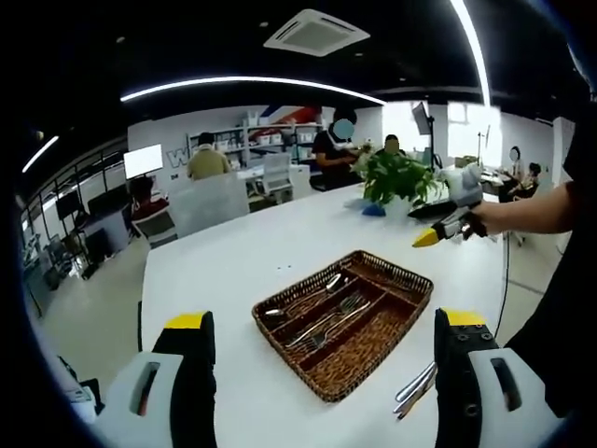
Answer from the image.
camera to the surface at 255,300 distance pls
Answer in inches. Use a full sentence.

Along the camera's viewing axis, the surface at 255,300 is 18.3 inches out.

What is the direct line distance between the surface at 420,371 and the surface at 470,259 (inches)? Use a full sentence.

The straight-line distance between the surface at 420,371 and the surface at 470,259 is 18.5 inches.

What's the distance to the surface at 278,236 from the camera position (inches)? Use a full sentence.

From the lens, the surface at 278,236 is about 31.3 inches away.

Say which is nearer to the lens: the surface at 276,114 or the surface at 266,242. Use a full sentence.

Looking at the surface at 276,114 and the surface at 266,242, what sits nearer the lens is the surface at 266,242.

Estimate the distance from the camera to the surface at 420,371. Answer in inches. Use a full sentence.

In this image, the depth of the surface at 420,371 is roughly 9.8 inches.

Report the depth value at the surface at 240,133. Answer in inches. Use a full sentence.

Seen from the camera, the surface at 240,133 lies at a depth of 176.8 inches.

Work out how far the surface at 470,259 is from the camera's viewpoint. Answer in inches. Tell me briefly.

The depth of the surface at 470,259 is 20.9 inches.

